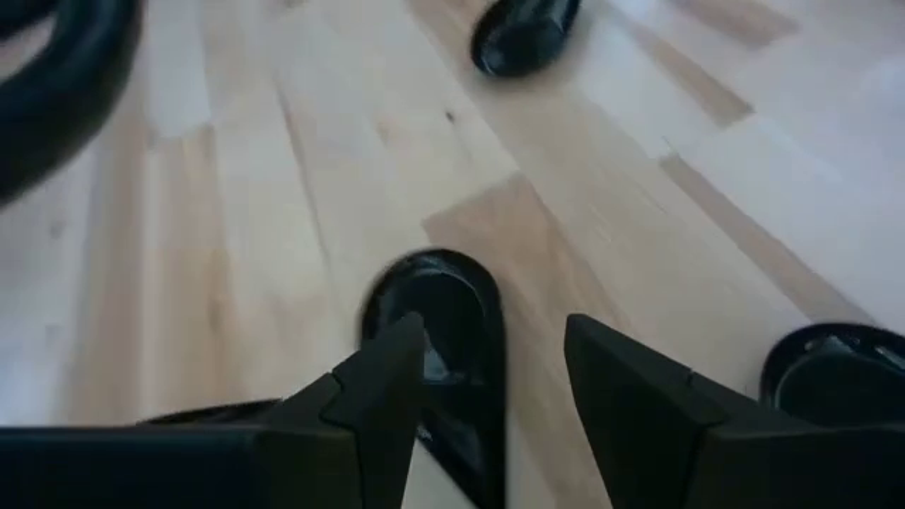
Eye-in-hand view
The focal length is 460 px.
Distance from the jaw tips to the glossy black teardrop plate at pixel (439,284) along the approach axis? 5.5 centimeters
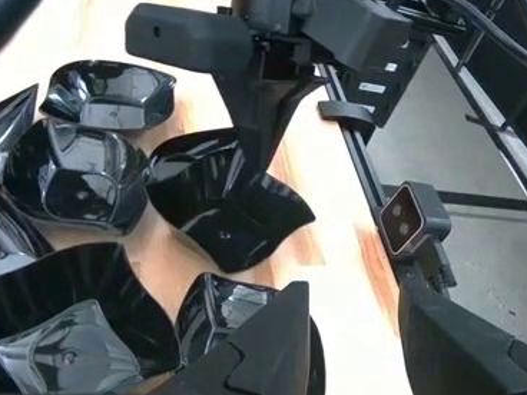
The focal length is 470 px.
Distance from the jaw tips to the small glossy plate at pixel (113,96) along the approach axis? 27.2 centimeters
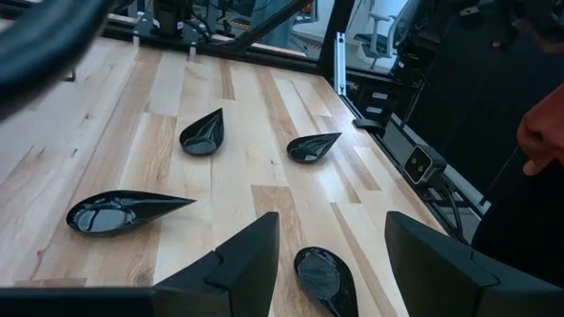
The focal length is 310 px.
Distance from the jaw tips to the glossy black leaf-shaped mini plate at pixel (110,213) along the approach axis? 13.2 centimeters
